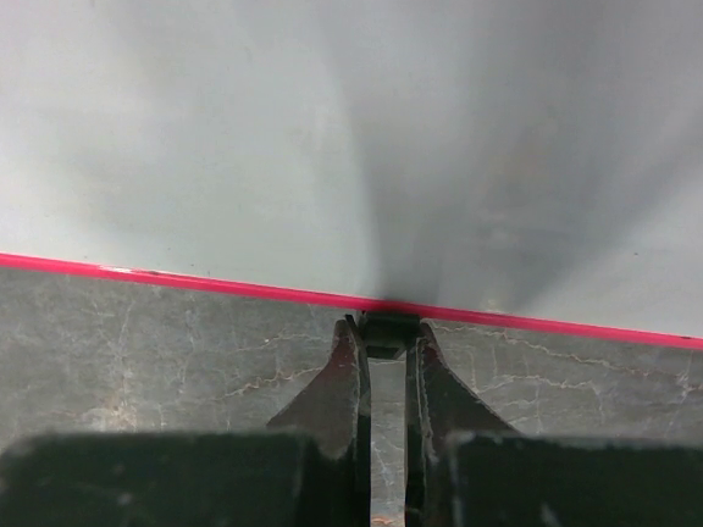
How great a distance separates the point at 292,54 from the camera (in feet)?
0.43

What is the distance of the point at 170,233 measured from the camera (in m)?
0.15

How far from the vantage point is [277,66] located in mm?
134

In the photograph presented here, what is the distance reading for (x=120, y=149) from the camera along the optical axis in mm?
146

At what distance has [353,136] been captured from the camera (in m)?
0.14

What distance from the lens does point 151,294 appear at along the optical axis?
16.1 cm

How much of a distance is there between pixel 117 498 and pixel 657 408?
0.19m

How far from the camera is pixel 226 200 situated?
0.15 m

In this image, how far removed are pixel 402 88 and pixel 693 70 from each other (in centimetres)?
7.2

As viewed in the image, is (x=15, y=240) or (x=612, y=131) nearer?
(x=612, y=131)

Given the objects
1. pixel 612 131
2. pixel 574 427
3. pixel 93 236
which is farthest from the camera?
pixel 574 427

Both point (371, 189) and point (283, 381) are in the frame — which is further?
point (283, 381)

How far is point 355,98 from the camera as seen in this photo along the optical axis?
13.5 centimetres

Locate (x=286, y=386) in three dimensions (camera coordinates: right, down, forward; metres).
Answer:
(-0.021, 0.040, 0.174)

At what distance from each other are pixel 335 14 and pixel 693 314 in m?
0.14

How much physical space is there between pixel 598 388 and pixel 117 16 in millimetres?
178

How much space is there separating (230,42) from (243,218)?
4.6cm

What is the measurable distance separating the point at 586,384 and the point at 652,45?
4.24 inches

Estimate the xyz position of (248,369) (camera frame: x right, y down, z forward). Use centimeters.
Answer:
(-3.2, 3.4, 17.1)

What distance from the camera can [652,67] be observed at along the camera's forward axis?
12.2 centimetres

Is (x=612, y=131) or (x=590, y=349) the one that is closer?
(x=612, y=131)

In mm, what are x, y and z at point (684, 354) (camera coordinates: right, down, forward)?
(112, 31, 167)

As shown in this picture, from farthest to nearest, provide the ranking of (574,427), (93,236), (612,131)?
1. (574,427)
2. (93,236)
3. (612,131)
